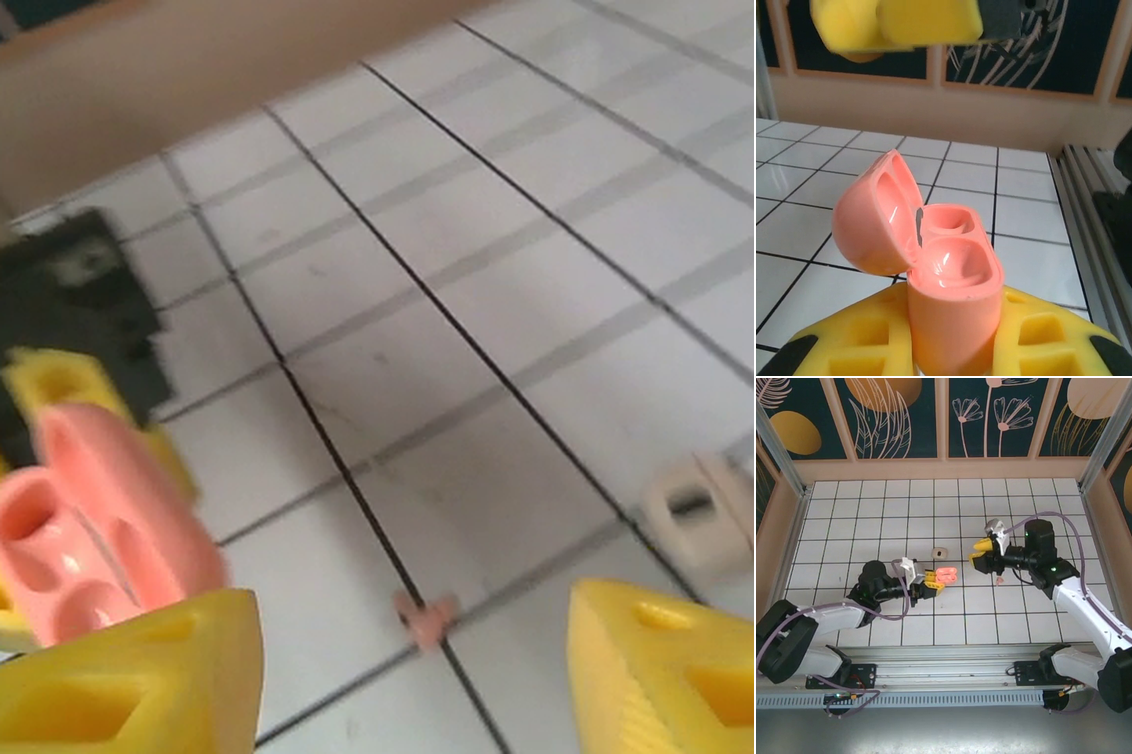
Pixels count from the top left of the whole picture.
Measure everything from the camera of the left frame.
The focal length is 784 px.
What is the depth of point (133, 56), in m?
0.70
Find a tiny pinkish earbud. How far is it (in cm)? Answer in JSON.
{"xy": [425, 614], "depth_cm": 33.5}
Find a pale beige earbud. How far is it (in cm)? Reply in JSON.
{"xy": [709, 511], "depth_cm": 32.5}
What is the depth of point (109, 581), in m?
0.16
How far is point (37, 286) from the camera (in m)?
0.20
